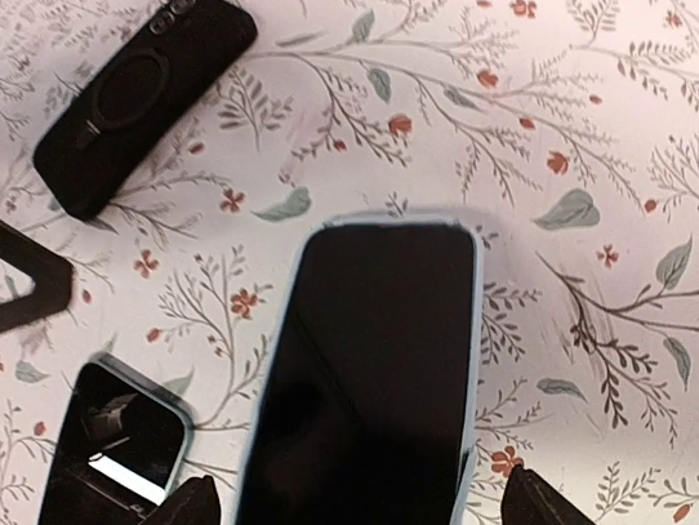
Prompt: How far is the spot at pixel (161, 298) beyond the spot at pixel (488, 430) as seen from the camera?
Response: It's 3.1 centimeters deeper.

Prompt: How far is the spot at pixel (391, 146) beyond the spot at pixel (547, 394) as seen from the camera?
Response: It's 3.2 centimeters deeper.

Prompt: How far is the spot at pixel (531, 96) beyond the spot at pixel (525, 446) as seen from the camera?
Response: It's 3.2 centimeters deeper.

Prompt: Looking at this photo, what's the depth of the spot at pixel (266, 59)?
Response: 22.1 centimeters.

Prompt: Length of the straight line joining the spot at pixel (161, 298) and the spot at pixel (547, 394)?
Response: About 18.2 centimeters, straight-line.

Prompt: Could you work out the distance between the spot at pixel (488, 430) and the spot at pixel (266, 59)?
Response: Roughly 21.5 centimeters in a straight line.

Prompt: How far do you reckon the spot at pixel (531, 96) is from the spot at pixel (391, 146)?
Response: Just about 7.8 centimeters.

